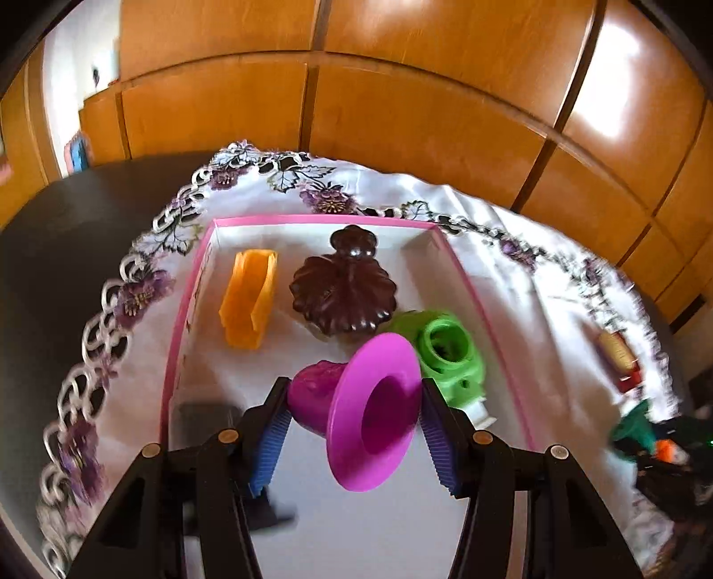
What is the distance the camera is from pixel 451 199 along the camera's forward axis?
33.1 cm

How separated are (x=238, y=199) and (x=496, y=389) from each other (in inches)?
11.27

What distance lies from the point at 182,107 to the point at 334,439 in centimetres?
51.6

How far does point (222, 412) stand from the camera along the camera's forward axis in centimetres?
9.9

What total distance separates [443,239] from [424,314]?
94 millimetres

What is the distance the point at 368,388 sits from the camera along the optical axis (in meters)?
0.083

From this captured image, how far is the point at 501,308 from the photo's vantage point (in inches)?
8.84

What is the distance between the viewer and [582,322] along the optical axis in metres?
0.249

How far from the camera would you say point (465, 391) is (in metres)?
0.128

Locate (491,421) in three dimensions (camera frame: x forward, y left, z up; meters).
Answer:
(0.127, -0.074, -0.060)

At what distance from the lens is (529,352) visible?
20.2 centimetres

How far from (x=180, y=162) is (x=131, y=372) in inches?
13.67

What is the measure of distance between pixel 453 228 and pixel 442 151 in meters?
0.170

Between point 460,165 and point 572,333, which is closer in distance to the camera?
point 572,333

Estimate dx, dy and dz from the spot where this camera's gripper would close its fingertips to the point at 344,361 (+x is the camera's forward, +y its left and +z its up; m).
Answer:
(0.034, 0.006, 0.004)

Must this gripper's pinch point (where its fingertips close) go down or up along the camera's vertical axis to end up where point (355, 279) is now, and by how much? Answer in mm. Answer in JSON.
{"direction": "up", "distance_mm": 53}

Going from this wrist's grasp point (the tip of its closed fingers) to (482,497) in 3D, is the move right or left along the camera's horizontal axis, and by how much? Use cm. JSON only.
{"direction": "right", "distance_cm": 3.1}

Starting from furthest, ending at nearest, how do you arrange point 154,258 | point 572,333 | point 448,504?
point 572,333 > point 154,258 > point 448,504

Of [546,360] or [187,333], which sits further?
[546,360]

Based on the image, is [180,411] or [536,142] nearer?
[180,411]

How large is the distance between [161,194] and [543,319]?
1.498 ft

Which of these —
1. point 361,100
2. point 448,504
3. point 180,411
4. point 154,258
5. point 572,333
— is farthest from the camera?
point 361,100

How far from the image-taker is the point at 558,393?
0.181 meters

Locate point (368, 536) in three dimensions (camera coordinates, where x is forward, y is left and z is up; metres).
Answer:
(0.105, -0.007, -0.116)

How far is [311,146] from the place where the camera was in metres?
0.368

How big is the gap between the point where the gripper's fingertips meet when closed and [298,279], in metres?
0.067

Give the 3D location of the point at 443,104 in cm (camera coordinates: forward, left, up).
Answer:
(29.3, -12.7, 29.5)
